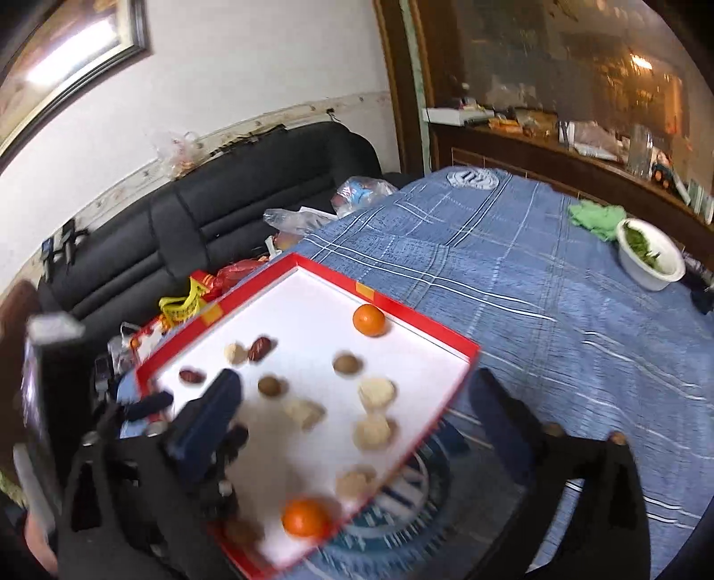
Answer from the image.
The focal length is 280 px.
I'd like to know which is nearer the camera: the surface at (331,232) or the surface at (411,284).
=> surface at (411,284)
From the camera's point of view, which is nearer: the surface at (408,109) or the surface at (480,126)?
=> surface at (480,126)
Is the gap between the camera and the surface at (247,223) smaller than 0.48 m?
=> No
